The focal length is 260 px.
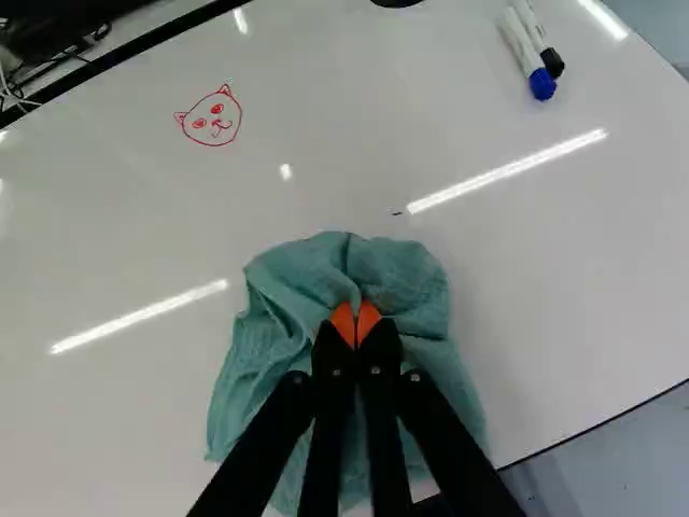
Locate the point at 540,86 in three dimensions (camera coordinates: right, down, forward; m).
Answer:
(0.179, -0.175, 0.242)

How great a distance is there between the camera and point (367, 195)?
0.25 m

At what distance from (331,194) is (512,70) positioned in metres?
0.23

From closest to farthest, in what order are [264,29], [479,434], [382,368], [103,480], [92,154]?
[382,368] → [479,434] → [103,480] → [92,154] → [264,29]

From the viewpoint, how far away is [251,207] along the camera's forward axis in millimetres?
262

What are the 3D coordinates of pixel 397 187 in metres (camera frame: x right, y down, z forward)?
(0.042, -0.078, 0.247)

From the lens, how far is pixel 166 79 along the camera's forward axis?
0.33m

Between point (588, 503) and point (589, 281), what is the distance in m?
1.02

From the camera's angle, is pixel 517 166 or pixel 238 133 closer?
pixel 517 166

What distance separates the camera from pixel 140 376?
0.745 ft

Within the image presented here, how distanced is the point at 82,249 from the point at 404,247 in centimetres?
34.3

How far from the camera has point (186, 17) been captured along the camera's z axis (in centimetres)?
35.8

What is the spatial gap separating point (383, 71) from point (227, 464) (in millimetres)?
362

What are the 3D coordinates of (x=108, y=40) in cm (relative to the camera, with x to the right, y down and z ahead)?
(-37.1, -34.5, 36.4)

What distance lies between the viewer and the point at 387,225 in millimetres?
239

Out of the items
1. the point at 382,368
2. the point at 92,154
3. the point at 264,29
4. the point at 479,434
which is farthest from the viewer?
the point at 264,29

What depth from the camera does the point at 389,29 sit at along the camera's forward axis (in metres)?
0.30

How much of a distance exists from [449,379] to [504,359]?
6.3 centimetres

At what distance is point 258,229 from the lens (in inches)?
9.99

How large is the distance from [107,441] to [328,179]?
1.010 feet

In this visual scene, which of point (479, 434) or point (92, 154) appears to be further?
point (92, 154)

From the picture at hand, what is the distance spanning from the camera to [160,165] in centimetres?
29.2

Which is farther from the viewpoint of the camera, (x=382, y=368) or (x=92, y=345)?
(x=92, y=345)
